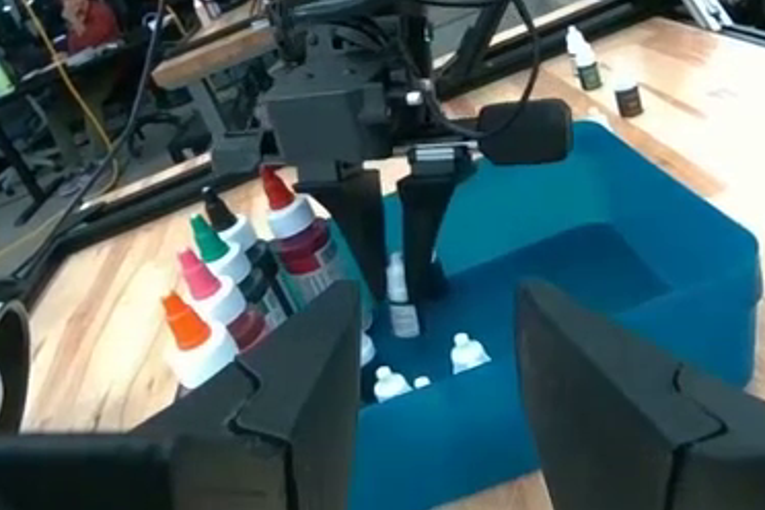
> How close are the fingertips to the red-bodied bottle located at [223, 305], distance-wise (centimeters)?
It measures 24.3 centimeters.
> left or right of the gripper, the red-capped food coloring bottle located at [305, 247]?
For the red-capped food coloring bottle located at [305, 247], it's left.
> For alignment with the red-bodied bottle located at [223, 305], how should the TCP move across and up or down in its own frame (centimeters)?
The in-plane displacement from the gripper axis to the red-bodied bottle located at [223, 305] amounts to 9.0 centimeters left and 10.9 centimeters down.
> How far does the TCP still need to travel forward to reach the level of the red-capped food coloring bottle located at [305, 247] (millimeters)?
255 millimeters or so.
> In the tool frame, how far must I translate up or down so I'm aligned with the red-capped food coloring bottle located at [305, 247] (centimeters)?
The gripper's vertical error to the red-capped food coloring bottle located at [305, 247], expressed in its own frame, is 10.4 centimeters down.
